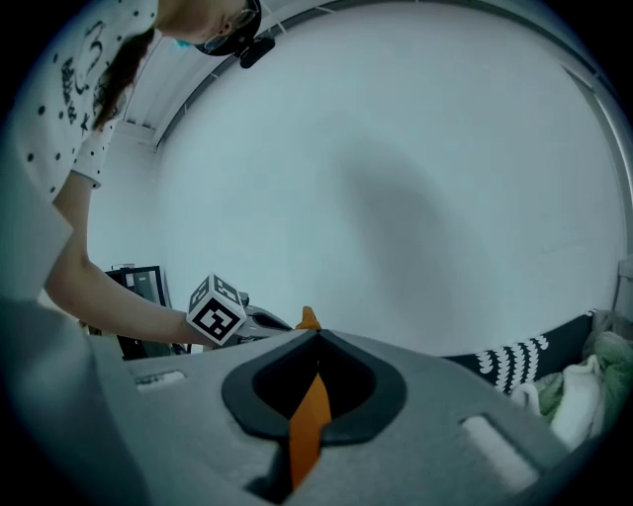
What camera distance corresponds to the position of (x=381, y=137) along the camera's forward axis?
1.135ft

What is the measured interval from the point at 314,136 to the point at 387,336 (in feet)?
2.172

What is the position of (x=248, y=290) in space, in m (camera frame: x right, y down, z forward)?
(-0.282, 0.140, 0.562)

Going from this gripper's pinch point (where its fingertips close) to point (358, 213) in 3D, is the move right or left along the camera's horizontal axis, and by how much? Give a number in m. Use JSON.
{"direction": "right", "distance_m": 0.115}

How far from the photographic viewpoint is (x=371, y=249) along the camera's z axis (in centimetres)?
38.4

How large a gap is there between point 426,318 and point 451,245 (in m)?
0.201

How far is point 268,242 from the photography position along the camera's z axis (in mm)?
509

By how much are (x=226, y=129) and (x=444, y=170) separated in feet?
3.249

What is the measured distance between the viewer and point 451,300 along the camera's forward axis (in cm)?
30.5

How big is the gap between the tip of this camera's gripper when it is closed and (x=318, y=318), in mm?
377

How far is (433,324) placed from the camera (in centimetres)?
32.4

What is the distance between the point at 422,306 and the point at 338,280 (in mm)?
242

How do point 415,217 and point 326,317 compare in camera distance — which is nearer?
point 415,217

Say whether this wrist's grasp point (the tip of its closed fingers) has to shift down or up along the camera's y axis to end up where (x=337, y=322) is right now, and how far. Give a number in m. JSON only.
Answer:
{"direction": "down", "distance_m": 0.151}

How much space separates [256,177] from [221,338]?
0.551 m

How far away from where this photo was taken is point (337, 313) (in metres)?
0.429

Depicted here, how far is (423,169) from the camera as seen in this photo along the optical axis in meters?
0.314

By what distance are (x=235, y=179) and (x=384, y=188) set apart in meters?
0.591

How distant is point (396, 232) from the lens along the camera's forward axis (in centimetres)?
35.7

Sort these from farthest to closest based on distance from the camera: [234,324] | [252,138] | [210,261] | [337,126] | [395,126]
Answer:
[210,261], [252,138], [337,126], [395,126], [234,324]

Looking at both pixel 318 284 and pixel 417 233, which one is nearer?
pixel 417 233

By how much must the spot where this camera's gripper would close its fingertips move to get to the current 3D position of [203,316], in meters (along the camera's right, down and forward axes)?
(-0.151, 0.031, 0.060)

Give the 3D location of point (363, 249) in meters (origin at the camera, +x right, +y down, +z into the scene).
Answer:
(0.120, -0.016, 0.392)

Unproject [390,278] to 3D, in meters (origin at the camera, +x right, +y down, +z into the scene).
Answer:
(0.187, 0.060, 0.369)

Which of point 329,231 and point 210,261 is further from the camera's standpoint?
point 210,261

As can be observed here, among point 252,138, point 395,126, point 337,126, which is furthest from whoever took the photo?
point 252,138

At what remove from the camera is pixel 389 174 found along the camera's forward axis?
350mm
